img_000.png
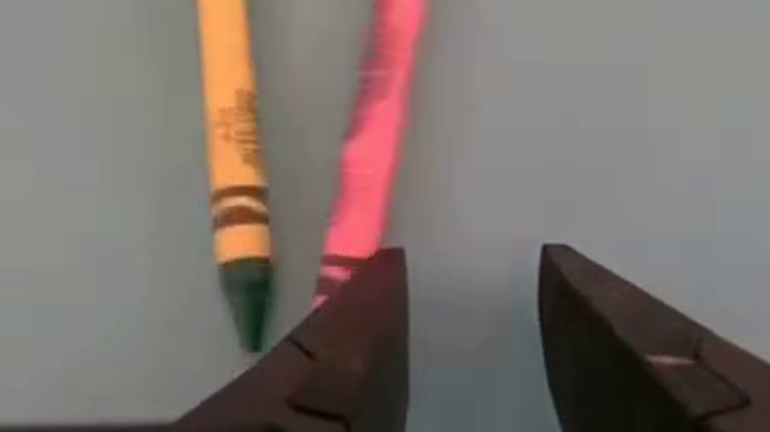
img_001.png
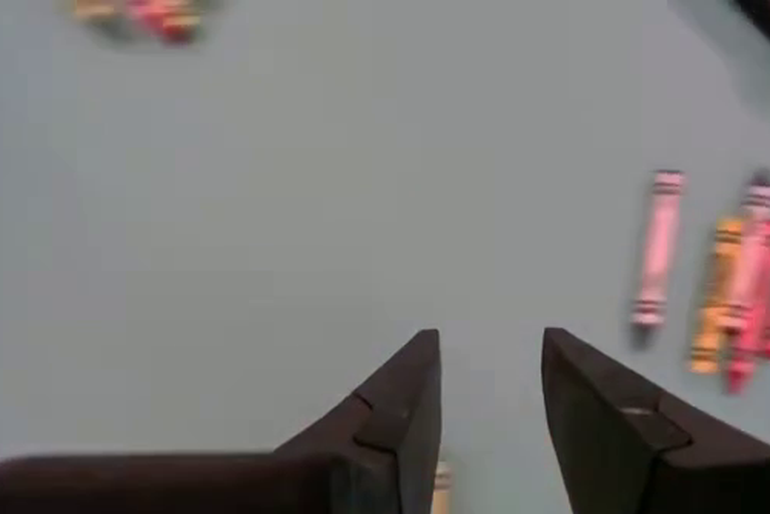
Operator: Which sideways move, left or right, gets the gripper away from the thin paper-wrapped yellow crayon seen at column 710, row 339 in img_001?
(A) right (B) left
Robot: (B) left
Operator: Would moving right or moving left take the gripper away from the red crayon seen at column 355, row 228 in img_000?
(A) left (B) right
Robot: (B) right
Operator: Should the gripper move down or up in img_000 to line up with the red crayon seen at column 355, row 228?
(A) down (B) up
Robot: (B) up
